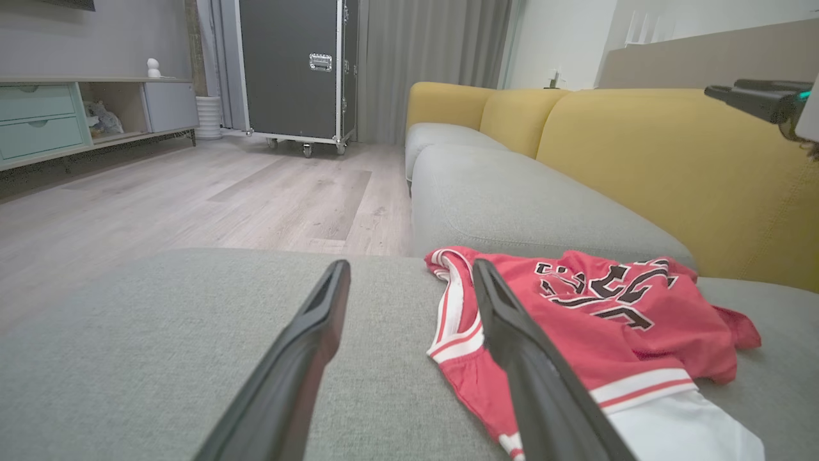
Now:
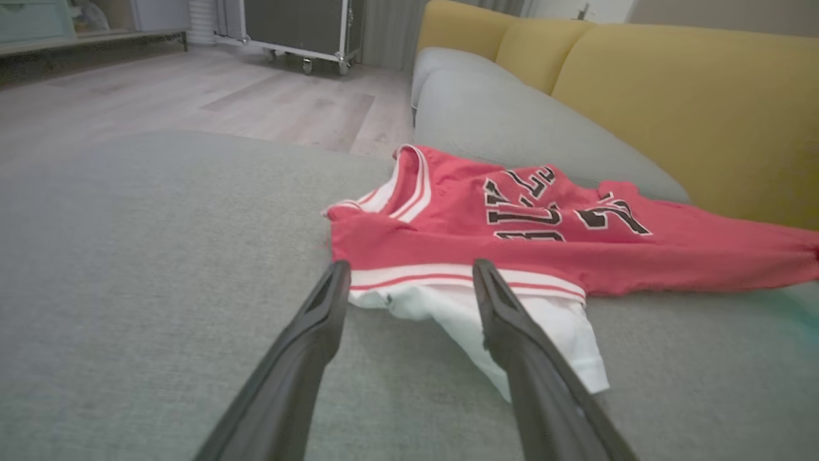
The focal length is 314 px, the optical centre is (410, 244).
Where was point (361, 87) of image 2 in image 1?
[358, 164]
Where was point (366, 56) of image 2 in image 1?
[361, 134]
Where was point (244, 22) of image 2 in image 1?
[247, 116]
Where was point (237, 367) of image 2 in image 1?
out of view
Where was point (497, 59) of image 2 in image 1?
[481, 128]
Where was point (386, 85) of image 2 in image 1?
[381, 159]
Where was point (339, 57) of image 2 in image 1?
[336, 140]
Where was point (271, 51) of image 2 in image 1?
[273, 140]
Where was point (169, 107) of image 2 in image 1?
[178, 202]
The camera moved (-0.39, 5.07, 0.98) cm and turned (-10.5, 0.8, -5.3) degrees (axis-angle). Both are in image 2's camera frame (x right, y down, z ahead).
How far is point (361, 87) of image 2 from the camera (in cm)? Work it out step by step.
In image 1: (358, 164)
Lens distortion: small
Corrected for the turn = (358, 164) rotated by (10.5, -0.8, 5.3) degrees = (361, 94)
Disparity in y = 94 − 87 = 7 px, too small to triangulate
Estimated depth ≈ 227.0 cm
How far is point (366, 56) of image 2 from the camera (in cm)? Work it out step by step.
In image 1: (361, 134)
Lens distortion: small
Corrected for the turn = (361, 134) rotated by (10.5, -0.8, 5.3) degrees = (366, 59)
Disparity in y = 59 − 56 = 3 px, too small to triangulate
Estimated depth ≈ 317.7 cm
